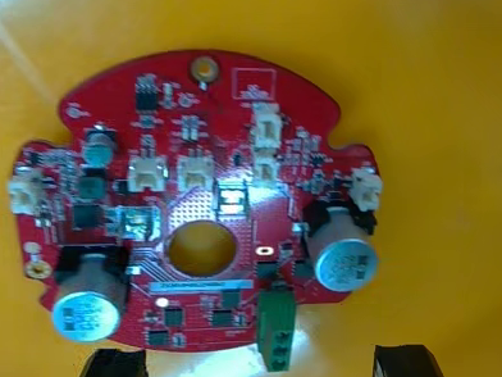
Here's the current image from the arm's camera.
Prompt: To slide the silver capacitor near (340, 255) away from the centre of the photo, which side of it should I push, right or left?
Response: left

Prompt: Suppose the planner flips the frame vertically. Which side, right or left, holds the silver capacitor?
Response: right

Prompt: Compared with the silver capacitor, does the green terminal block near (275, 312) have more room between it and the photo's top edge?
Response: yes

